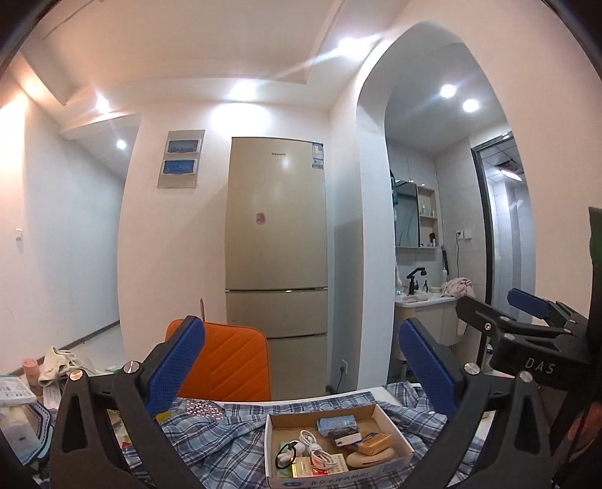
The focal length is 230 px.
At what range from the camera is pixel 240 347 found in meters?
0.590

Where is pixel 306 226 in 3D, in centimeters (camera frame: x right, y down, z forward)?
(3.3, -12.6, 117.2)

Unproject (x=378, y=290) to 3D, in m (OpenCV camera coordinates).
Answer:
(0.476, 0.241, 1.331)

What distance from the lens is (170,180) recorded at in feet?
4.824

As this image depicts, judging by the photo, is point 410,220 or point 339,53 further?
point 410,220

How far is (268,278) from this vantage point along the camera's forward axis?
110.5 centimetres

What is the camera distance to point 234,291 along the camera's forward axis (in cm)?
106.4

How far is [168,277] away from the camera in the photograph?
143.7 cm

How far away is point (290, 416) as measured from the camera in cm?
38.8

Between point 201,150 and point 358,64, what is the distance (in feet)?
4.373

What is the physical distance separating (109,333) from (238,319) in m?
2.895

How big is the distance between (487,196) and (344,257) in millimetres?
1485

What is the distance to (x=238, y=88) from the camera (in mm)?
1472

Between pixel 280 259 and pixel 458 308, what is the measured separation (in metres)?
1.009

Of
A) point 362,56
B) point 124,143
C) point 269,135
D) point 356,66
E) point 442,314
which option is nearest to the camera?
point 362,56

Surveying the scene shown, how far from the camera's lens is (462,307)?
135 mm

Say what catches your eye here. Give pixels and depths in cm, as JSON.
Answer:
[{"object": "cardboard box", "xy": [391, 429], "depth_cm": 32.2}]

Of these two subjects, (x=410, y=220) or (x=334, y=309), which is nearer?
(x=334, y=309)
